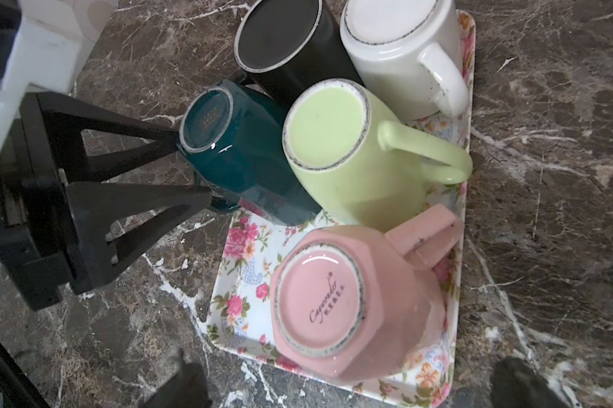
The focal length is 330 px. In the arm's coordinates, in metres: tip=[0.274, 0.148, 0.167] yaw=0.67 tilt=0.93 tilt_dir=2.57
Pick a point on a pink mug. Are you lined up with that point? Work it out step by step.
Pink mug: at (341, 301)
Spot straight below the gripper: (441, 356)
Offset right in the image: about -0.024 m
Offset up in the image: about 0.024 m
Image right, in the arm's axes = (cos(yaw), sin(yaw)) = (cos(0.67), sin(0.67)) = (0.784, 0.621)
Image up, in the arm's axes = (-sin(yaw), cos(yaw)) = (-0.621, 0.784)
Move = offset right * image right + offset up * image up = -0.024 * (0.784, 0.621) + 0.024 * (-0.621, 0.784) = (-0.034, 0.004) m
Goal = tip + move = (0.274, 0.148) + (-0.034, 0.004) = (0.240, 0.152) m
Length of the move = sqrt((-0.034)^2 + 0.004^2) = 0.034 m
Lined up (within 0.02 m)? 0.034 >= 0.02, so no
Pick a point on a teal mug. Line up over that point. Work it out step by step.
Teal mug: at (237, 153)
Spot straight below the gripper: (441, 356)
Offset right in the image: about -0.103 m
Offset up in the image: about 0.115 m
Image right, in the arm's axes = (cos(yaw), sin(yaw)) = (cos(0.67), sin(0.67)) = (0.784, 0.621)
Image up, in the arm's axes = (-sin(yaw), cos(yaw)) = (-0.621, 0.784)
Move = offset right * image right + offset up * image up = -0.103 * (0.784, 0.621) + 0.115 * (-0.621, 0.784) = (-0.152, 0.026) m
Goal = tip + move = (0.274, 0.148) + (-0.152, 0.026) = (0.122, 0.174) m
Length of the move = sqrt((-0.152)^2 + 0.026^2) = 0.154 m
Lined up to begin with (within 0.02 m)? 0.154 >= 0.02, so no
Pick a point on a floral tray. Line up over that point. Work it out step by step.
Floral tray: at (237, 306)
Spot straight below the gripper: (441, 356)
Offset right in the image: about -0.179 m
Offset up in the image: about 0.035 m
Image right, in the arm's axes = (cos(yaw), sin(yaw)) = (cos(0.67), sin(0.67)) = (0.784, 0.621)
Image up, in the arm's axes = (-sin(yaw), cos(yaw)) = (-0.621, 0.784)
Move = offset right * image right + offset up * image up = -0.179 * (0.784, 0.621) + 0.035 * (-0.621, 0.784) = (-0.162, -0.084) m
Goal = tip + move = (0.274, 0.148) + (-0.162, -0.084) = (0.112, 0.064) m
Length of the move = sqrt((-0.162)^2 + (-0.084)^2) = 0.182 m
Lined up to begin with (within 0.02 m)? 0.182 >= 0.02, so no
